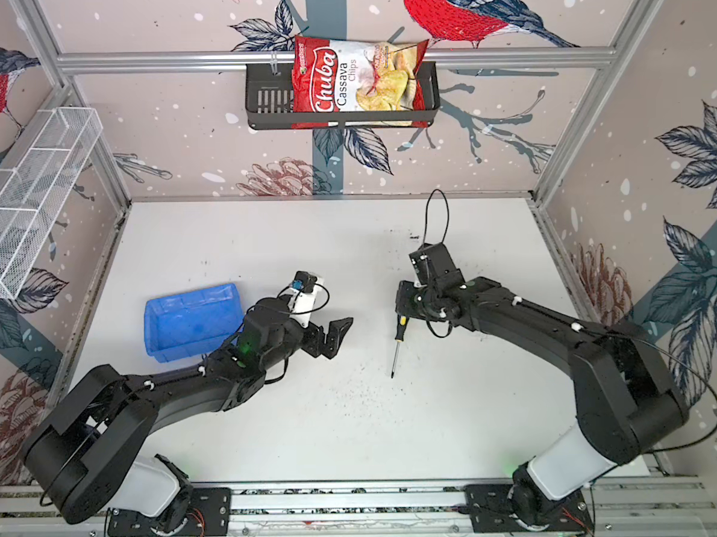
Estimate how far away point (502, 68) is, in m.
1.000
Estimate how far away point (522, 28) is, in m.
0.929
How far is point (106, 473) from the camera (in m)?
0.430
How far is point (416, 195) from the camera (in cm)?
126.7
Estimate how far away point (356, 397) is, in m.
0.879
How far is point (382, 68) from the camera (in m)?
0.870
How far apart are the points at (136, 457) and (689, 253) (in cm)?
93.5
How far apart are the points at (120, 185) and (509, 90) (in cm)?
103.9
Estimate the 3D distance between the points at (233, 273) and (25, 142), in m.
0.509
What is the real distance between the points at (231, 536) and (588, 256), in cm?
98.8
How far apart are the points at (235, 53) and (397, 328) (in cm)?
69.1
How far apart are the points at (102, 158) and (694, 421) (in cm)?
138.2
